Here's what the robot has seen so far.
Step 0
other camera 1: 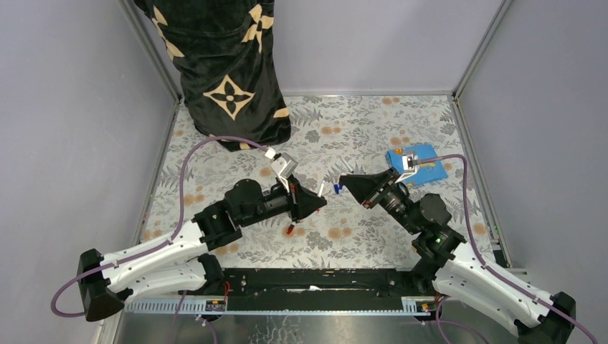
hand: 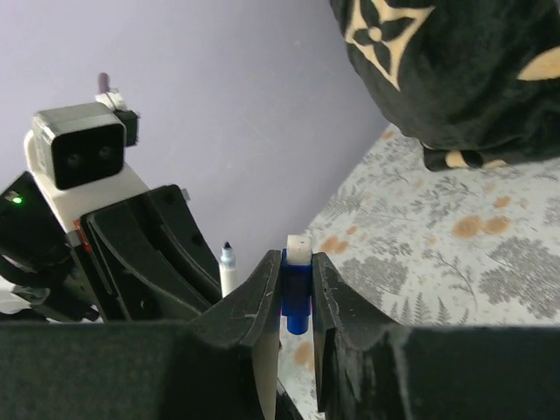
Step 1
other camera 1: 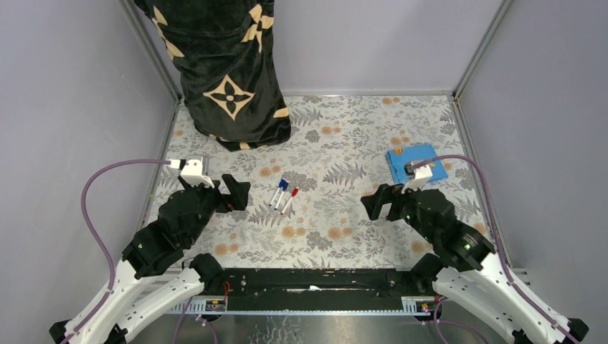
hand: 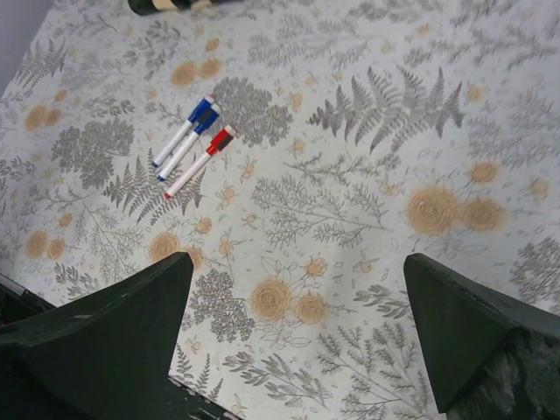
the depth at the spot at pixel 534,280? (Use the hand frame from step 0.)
15.0 inches

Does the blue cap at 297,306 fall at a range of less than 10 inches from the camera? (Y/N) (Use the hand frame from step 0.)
Y

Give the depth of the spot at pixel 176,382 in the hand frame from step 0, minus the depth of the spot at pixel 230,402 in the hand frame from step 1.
-12.5 inches

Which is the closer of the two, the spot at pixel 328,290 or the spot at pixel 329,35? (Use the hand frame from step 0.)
the spot at pixel 328,290

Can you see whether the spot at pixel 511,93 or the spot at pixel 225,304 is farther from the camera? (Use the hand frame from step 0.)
the spot at pixel 511,93

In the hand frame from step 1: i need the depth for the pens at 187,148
18.3 inches

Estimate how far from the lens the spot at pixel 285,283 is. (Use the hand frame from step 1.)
14.4 inches

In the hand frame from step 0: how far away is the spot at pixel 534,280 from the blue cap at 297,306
14.3 inches

